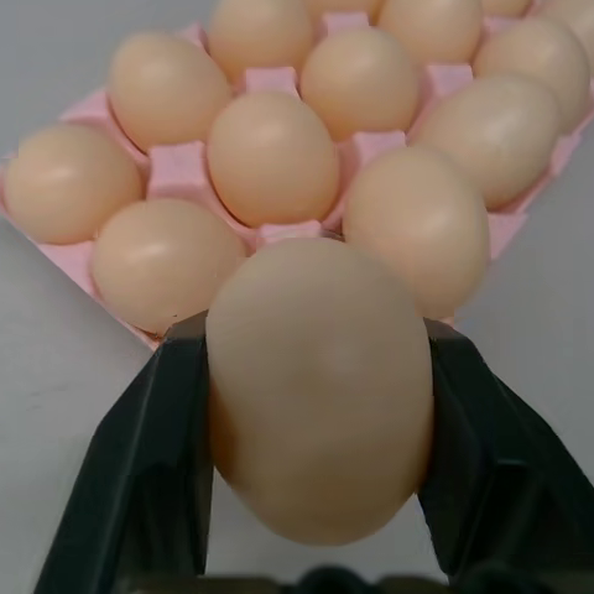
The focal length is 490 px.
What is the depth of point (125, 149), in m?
0.152
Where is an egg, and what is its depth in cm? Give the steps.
Location: (321, 399)
Opposite edges: (210, 396), (430, 387)
Size in the image = √((430 − 210)² + (396 − 387)²) = 220 px
Real size ≈ 3.4 cm
Depth = focal length × real size ÷ size in the image = 490 × 3.4 ÷ 220 = 7.6 cm
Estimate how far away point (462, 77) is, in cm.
16.7
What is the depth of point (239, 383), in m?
0.074
